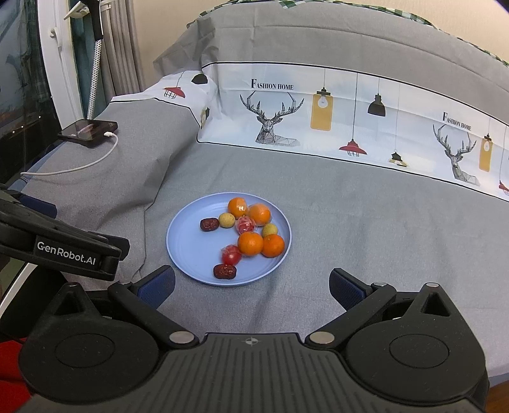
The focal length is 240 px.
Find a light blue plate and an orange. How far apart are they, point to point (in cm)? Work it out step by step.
Light blue plate: at (195, 250), depth ≈ 37.3 cm
Orange: at (250, 243), depth ≈ 33.9 cm
Offset in the image plane ≈ 9.1 cm
Depth offset = 37.3 - 33.9 = 3.4 cm
Straight-line distance = √(offset in the image plane² + depth offset²) = √(9.1² + 3.4²) = 9.7 cm
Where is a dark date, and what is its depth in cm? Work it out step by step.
Location: (223, 271)
Edges: (213, 271), (236, 272)
Size in pixels = √((236 - 213)² + (272 - 271)²) = 23 px
True size ≈ 3.3 cm
Distance from the camera = focal length · true size / size in pixels = 240 · 3.3 / 23 = 34.4 cm
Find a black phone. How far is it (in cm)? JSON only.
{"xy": [87, 132], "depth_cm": 36.1}
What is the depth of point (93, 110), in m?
0.648
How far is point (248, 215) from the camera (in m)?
0.408
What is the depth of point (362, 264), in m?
0.348
